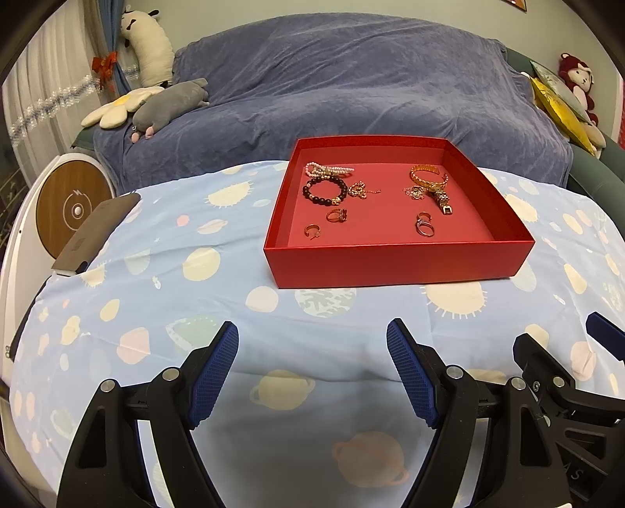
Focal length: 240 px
Prompt: Find the blue-grey throw and give the pixel. Return JSON.
Response: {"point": [352, 90]}

Prompt: please estimate depth for the shallow red cardboard tray near (x=395, y=262)
(Unit: inches) Return JSON.
Response: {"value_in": 7.1}

Prompt: Quick one: depth of the pale blue planet-print cloth near (x=274, y=344)? (Unit: inches) Return JSON.
Response: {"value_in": 6.9}

Prompt: How far is the spot at pixel (x=484, y=96) from where the picture was taken? (Unit: inches) Return JSON.
Response: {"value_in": 28.4}

